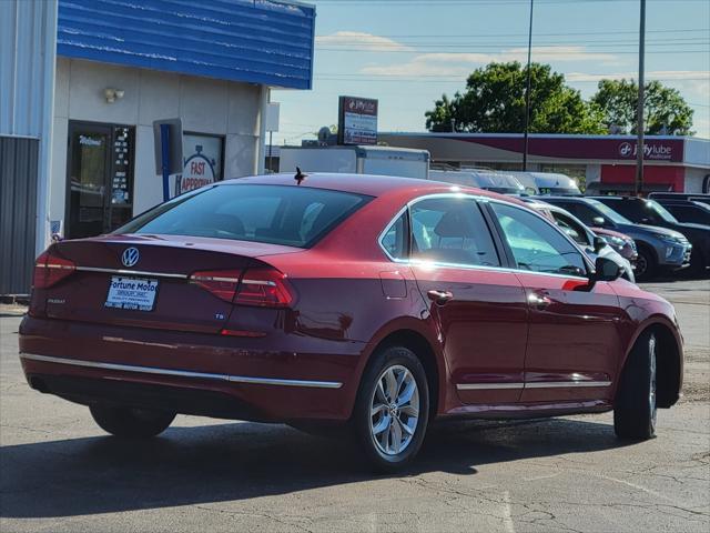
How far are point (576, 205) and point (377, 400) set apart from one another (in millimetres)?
21764

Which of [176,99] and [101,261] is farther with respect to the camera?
[176,99]

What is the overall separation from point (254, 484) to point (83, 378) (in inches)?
40.3

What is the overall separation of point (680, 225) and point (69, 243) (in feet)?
85.7

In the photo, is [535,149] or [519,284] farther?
[535,149]

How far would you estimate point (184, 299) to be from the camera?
6.23m

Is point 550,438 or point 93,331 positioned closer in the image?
point 93,331

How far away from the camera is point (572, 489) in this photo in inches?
270

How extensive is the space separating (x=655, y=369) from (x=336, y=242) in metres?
3.11

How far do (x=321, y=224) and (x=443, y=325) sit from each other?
88 centimetres

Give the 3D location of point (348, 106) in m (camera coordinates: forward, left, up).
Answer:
(42.06, 0.20, 5.28)

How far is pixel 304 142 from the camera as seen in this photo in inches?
1383

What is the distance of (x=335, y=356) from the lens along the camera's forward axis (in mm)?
6355

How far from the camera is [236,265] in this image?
6191mm

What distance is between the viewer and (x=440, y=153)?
233 feet

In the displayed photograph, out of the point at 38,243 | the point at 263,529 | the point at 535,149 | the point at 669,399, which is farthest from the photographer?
the point at 535,149

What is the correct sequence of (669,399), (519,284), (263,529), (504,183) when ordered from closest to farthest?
(263,529) < (519,284) < (669,399) < (504,183)

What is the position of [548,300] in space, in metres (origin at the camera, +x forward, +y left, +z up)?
(7.79, -1.18, -0.21)

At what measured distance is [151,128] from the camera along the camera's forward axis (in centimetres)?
2253

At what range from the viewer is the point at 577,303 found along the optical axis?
26.3 ft

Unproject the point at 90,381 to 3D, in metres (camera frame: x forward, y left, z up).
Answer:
(6.42, 1.33, -0.58)

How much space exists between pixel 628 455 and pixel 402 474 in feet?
5.88

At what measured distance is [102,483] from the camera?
6410 mm
